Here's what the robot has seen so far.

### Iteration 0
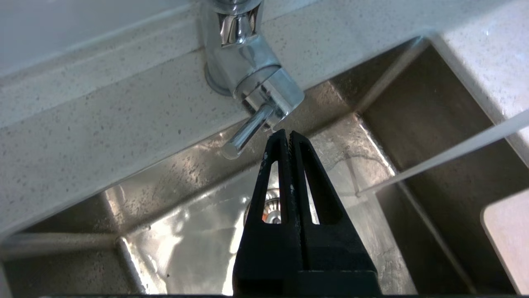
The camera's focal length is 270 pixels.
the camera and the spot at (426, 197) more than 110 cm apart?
No.

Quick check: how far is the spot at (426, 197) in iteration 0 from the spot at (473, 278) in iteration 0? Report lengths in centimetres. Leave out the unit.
14.5

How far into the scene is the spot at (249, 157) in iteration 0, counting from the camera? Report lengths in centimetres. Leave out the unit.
46.1


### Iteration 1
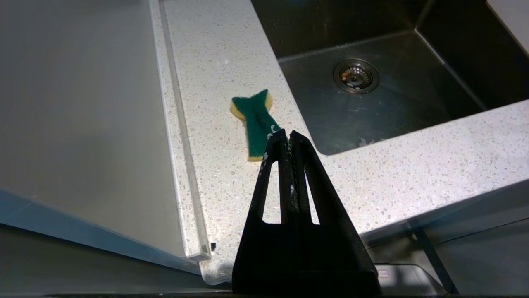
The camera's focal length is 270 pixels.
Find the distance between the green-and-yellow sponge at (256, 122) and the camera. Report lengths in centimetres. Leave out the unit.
34.1

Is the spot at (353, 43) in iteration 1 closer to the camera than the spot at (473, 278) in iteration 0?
No.

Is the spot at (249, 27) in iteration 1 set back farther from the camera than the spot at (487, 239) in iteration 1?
No.

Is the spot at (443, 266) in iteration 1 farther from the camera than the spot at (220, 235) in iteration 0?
Yes.

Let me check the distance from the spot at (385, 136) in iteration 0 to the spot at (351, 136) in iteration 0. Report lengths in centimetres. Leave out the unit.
6.2

